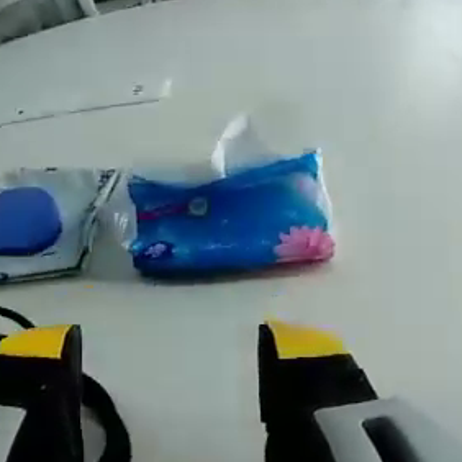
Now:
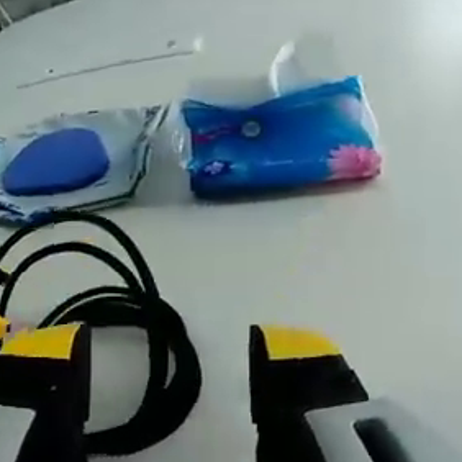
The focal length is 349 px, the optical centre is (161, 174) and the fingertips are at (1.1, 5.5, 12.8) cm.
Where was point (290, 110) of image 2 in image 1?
[241, 189]
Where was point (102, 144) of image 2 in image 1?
[55, 208]
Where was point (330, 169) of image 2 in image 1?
[277, 254]
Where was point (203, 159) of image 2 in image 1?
[147, 239]
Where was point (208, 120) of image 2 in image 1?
[154, 197]
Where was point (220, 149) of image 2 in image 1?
[164, 230]
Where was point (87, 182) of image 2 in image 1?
[39, 248]
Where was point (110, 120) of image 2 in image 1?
[66, 180]
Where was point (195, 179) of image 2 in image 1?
[138, 260]
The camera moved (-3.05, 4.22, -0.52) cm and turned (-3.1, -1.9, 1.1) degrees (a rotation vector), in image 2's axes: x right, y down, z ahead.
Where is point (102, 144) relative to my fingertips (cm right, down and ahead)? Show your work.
Match in image 1: (55, 208)
Lens distortion: small
Without the rotation = (55, 208) rotated by (3.1, 1.9, -1.1) degrees = (68, 191)
Disparity in y = 191 − 144 = 47 px
Pixels from centre = 191 − 174 = 17 px
Depth = (focal length × move down − pixels from centre × move ahead) ÷ disparity = (349 × 4.22 − 17 × (-0.52)) ÷ 47 = (1472.78 − (-8.84)) ÷ 47 = 1481.62 ÷ 47 = 31.5 cm
Right of the camera = (x − centre x) × depth ÷ focal length = (102 − 161) × 31.5 ÷ 349 = -5.3 cm
Down from the camera = (y − centre y) × depth ÷ focal length = (144 − 174) × 31.5 ÷ 349 = -2.7 cm
Offset = (right, down, depth) − fingertips = (-5.3, -2.7, 31.5) − (1.1, 5.5, 12.8) = (-6.4, -8.2, 18.7) cm
Between the fingers? no
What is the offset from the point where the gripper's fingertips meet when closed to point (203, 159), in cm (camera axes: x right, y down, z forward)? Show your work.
Match in image 1: (147, 239)
Lens distortion: small
Without the rotation = (147, 239) rotated by (3.1, 1.9, -1.1) degrees = (160, 220)
Disparity in y = 220 − 159 = 61 px
Pixels from centre = 220 − 174 = 46 px
Depth = (focal length × move down − pixels from centre × move ahead) ÷ disparity = (349 × 4.22 − 46 × (-0.52)) ÷ 61 = (1472.78 − (-23.92)) ÷ 61 = 1496.7 ÷ 61 = 24.5 cm
Right of the camera = (x − centre x) × depth ÷ focal length = (203 − 161) × 24.5 ÷ 349 = 2.9 cm
Down from the camera = (y − centre y) × depth ÷ focal length = (159 − 174) × 24.5 ÷ 349 = -1.1 cm
Offset = (right, down, depth) − fingertips = (2.9, -1.1, 24.5) − (1.1, 5.5, 12.8) = (1.8, -6.6, 11.7) cm
Between the fingers? no
